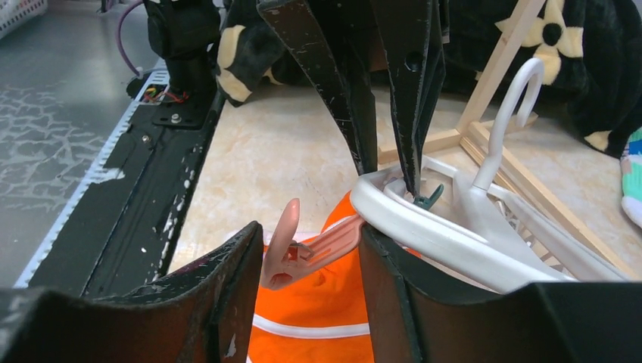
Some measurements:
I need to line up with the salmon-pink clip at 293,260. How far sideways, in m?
0.009 m to the left
